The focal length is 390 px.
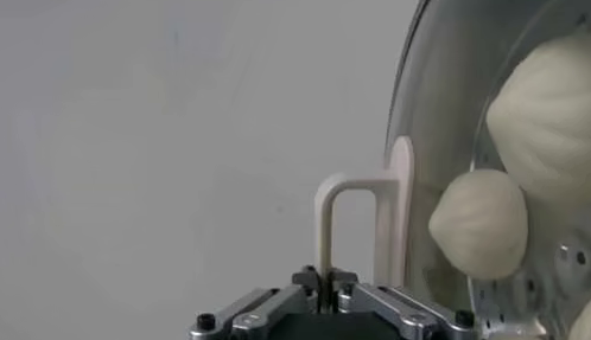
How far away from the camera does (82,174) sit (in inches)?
22.20

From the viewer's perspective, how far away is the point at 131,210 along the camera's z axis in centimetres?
56.1

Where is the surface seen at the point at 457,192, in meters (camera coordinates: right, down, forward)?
(0.113, 0.016, 0.271)

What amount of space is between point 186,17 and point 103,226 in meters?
0.318

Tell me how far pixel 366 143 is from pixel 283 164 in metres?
0.115

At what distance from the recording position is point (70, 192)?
0.568 m

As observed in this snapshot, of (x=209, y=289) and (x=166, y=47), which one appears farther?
(x=209, y=289)

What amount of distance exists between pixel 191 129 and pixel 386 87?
10.36 inches

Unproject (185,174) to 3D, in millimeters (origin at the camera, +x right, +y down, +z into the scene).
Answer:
(-152, 7, 545)

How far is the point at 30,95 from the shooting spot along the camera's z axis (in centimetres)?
55.3

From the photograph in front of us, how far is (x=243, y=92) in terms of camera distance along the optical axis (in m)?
0.517

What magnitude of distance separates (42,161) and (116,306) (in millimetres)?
238

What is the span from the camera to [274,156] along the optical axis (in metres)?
0.532

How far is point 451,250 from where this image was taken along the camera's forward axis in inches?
10.99

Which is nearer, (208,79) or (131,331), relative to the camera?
(208,79)

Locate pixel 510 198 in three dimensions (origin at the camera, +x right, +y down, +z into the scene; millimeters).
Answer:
(148, 20, 265)

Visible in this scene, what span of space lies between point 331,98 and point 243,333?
0.406 metres

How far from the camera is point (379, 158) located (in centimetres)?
52.5

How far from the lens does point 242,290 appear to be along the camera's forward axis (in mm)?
567

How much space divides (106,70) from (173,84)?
99 mm
